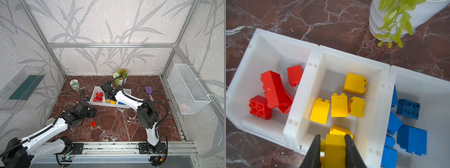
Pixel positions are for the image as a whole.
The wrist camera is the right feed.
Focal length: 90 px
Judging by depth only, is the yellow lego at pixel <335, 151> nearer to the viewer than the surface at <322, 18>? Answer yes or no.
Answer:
yes
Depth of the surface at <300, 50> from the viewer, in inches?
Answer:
6.9 in
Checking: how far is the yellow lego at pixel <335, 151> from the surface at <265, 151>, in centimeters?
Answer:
22.2 cm
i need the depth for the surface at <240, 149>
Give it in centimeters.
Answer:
19.4 cm
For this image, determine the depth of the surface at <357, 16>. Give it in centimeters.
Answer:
26.7 cm
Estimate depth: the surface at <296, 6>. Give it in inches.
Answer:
10.5 in
